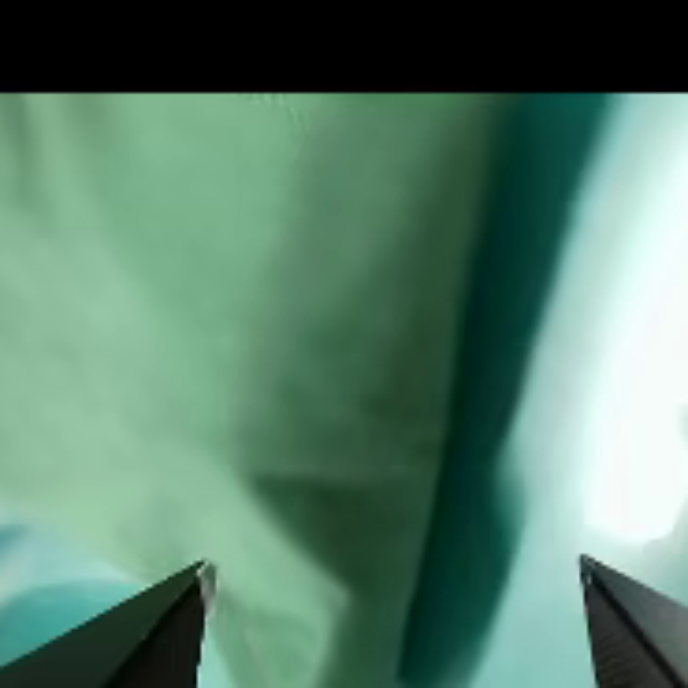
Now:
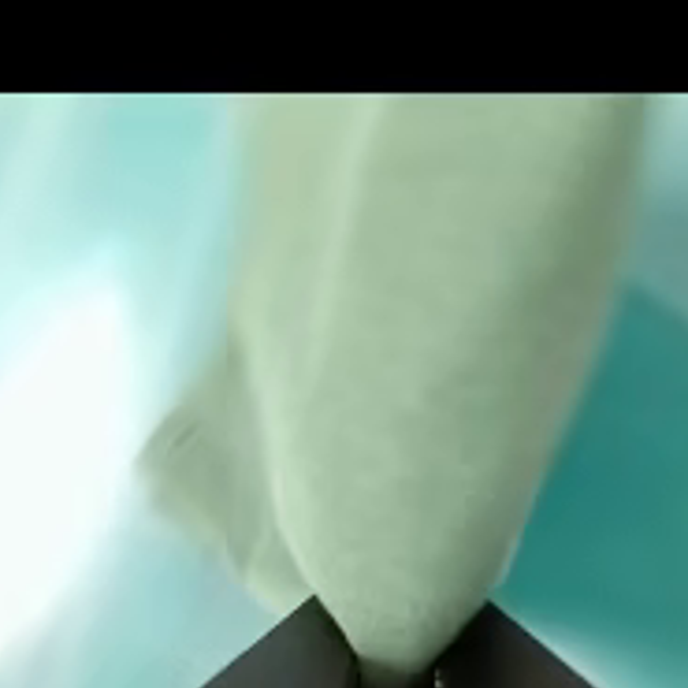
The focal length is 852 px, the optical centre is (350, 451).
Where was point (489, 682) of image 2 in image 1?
on the gripper
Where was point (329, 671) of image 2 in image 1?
on the gripper
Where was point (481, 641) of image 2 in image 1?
on the gripper
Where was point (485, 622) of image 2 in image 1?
on the gripper
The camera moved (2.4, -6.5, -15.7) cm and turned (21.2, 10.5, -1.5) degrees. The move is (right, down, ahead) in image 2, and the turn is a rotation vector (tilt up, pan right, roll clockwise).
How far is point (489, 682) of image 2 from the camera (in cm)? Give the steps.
Match in image 1: it moves with the camera, so can't triangulate
Depth ~ 11.3 cm
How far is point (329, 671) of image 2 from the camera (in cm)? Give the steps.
Match in image 1: it moves with the camera, so can't triangulate
Depth ~ 12.1 cm
